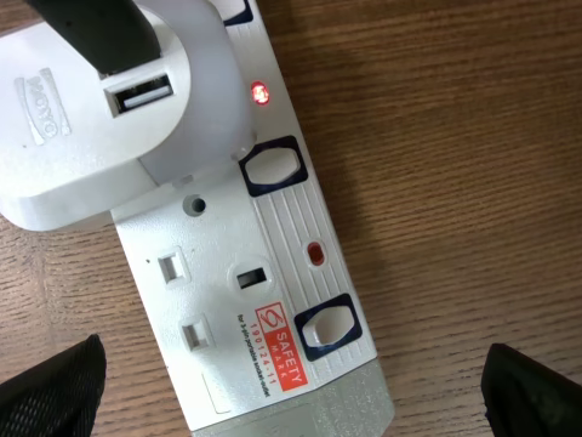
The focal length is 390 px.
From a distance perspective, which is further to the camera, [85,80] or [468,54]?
[468,54]

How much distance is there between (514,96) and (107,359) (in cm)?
18.2

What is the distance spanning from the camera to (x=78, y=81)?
0.086 m

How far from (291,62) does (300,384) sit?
4.39 inches

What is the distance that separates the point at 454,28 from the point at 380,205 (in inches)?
2.82

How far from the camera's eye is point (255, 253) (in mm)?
121

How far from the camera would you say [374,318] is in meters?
0.147

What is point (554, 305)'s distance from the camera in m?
0.147

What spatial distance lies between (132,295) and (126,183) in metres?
0.070

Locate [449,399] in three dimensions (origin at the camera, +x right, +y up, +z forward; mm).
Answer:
(60, -69, 148)

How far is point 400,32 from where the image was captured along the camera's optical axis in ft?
0.474

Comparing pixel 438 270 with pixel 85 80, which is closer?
pixel 85 80

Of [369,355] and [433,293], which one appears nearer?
[369,355]

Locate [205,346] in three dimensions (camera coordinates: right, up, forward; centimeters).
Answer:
(-2.6, -4.0, 12.2)

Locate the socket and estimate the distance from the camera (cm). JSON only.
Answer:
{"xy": [261, 305], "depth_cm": 12.2}

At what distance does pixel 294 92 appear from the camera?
0.145m

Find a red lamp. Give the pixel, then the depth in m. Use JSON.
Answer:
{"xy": [260, 92], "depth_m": 0.118}

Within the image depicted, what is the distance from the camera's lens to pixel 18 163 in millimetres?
86

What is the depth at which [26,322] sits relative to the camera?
14.7cm
